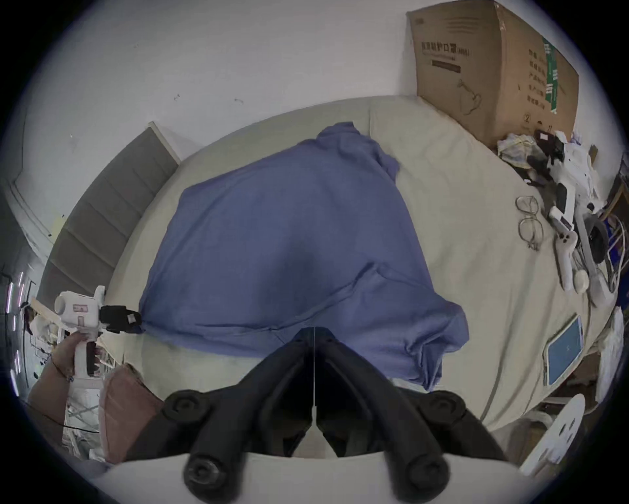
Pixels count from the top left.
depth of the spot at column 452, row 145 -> Maybe 351 mm.
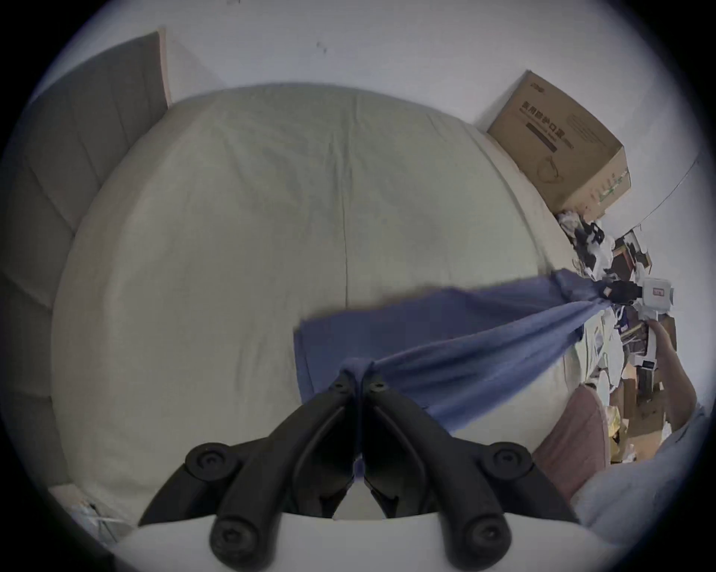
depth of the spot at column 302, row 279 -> Maybe 223 mm.
